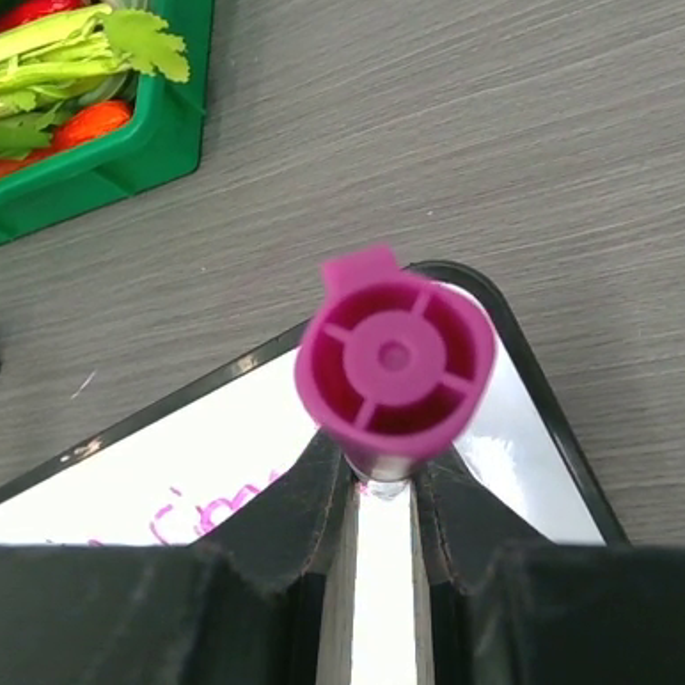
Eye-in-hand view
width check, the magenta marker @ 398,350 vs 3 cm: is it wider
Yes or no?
no
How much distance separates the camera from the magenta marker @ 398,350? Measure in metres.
0.064
